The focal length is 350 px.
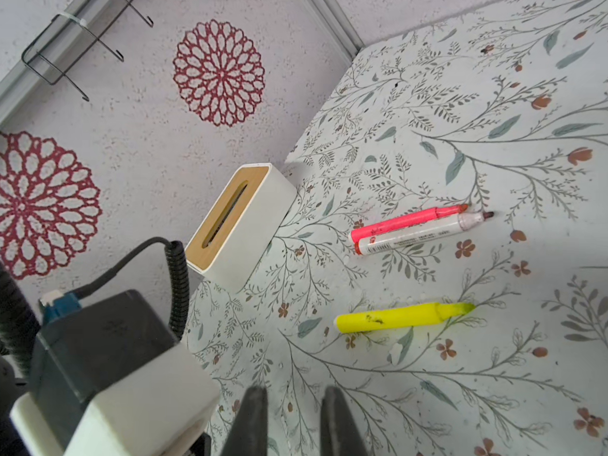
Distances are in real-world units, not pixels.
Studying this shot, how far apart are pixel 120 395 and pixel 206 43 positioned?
62.0 cm

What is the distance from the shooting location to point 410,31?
0.61 metres

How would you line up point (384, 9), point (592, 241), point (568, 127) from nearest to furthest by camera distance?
point (592, 241), point (568, 127), point (384, 9)

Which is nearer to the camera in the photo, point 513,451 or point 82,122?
point 513,451

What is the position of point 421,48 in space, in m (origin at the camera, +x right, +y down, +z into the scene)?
(0.174, -0.251, 0.508)

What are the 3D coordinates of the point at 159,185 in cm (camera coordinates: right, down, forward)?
(-25.5, -7.1, 60.0)

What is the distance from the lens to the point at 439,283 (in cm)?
29.1

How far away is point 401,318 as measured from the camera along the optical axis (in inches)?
11.17

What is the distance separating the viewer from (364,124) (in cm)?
50.5

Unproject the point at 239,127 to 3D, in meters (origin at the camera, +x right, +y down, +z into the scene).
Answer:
(-0.123, -0.181, 0.650)

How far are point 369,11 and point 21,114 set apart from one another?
598 millimetres

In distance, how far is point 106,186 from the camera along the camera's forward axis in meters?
0.56

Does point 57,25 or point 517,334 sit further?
point 57,25

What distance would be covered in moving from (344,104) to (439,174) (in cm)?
28.4

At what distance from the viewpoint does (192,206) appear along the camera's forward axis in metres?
0.64

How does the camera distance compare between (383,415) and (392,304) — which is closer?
(383,415)

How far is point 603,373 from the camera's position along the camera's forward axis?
7.75 inches

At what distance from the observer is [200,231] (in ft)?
1.81

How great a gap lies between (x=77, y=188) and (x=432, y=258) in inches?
20.97

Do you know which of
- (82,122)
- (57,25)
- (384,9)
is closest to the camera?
(57,25)

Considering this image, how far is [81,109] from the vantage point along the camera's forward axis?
0.52 m

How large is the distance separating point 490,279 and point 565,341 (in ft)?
0.19

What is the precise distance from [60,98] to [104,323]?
0.55 metres
